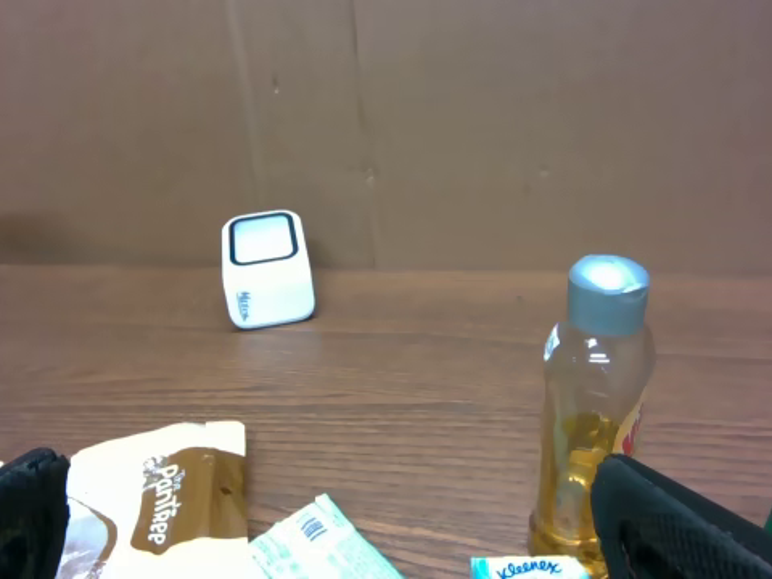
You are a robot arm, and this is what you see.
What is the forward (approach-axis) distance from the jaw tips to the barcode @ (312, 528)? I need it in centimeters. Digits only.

13.5

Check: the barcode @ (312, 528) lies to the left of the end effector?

yes

